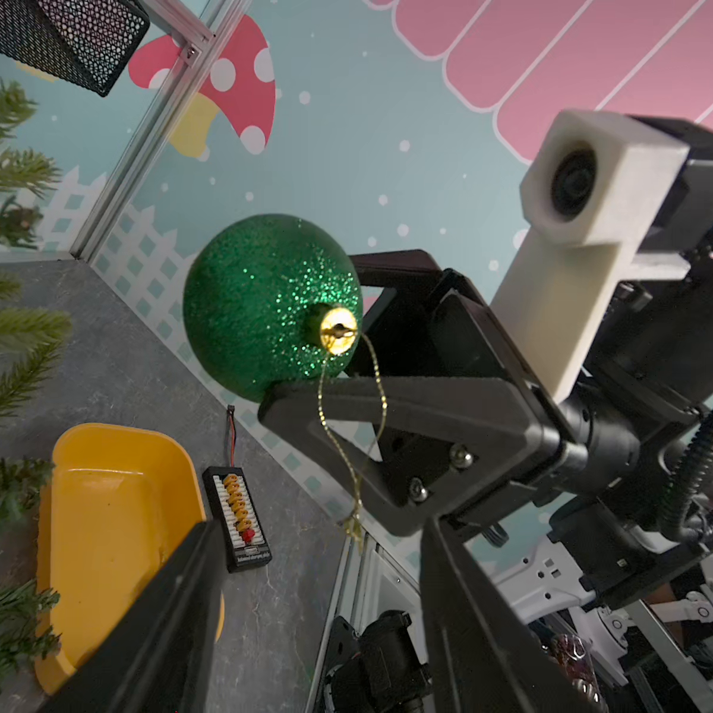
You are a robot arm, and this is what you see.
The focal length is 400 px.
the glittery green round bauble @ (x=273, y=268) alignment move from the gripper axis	1.1 cm left; 5.7 cm up
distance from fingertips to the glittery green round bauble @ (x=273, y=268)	7.3 cm
